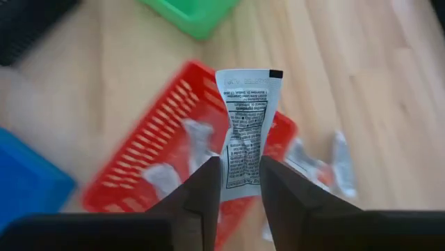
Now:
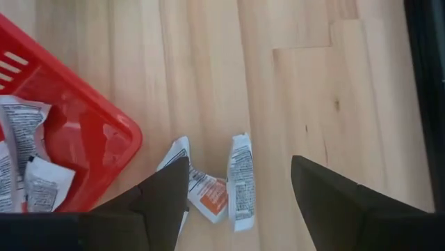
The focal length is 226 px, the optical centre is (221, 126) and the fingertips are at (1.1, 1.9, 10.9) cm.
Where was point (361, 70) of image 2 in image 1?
[419, 83]
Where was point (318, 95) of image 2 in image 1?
[387, 103]
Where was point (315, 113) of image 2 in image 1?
[387, 115]
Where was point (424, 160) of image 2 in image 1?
out of view
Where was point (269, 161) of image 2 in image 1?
[359, 150]
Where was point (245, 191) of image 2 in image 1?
[346, 170]
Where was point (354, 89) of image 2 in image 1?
[415, 96]
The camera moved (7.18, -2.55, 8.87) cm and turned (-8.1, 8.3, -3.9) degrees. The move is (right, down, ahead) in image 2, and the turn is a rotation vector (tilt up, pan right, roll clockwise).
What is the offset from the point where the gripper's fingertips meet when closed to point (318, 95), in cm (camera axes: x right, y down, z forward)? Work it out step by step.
Same point in image 1: (387, 103)
Lens distortion: small, but the shift is too small to rely on once the turn is undone
Depth: about 16.5 cm
Right of the camera = (x - centre x) * depth / focal length = (318 - 221) * 16.5 / 226 = 7.1 cm
Down from the camera = (y - centre y) * depth / focal length = (95 - 126) * 16.5 / 226 = -2.3 cm
Offset = (right, down, depth) - fingertips = (7.1, -2.3, 16.5) - (1.1, 1.9, 10.9) = (6.0, -4.2, 5.6) cm
Is that point where the fingertips would close? no
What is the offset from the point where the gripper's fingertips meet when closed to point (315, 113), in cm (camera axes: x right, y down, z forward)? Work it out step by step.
Same point in image 1: (387, 115)
Lens distortion: small, but the shift is too small to rely on once the turn is undone
Depth: about 16.4 cm
Right of the camera = (x - centre x) * depth / focal length = (315 - 221) * 16.4 / 226 = 6.8 cm
Down from the camera = (y - centre y) * depth / focal length = (113 - 126) * 16.4 / 226 = -0.9 cm
Offset = (right, down, depth) - fingertips = (6.8, -0.9, 16.4) - (1.1, 1.9, 10.9) = (5.7, -2.8, 5.5) cm
Is that point where the fingertips would close? no
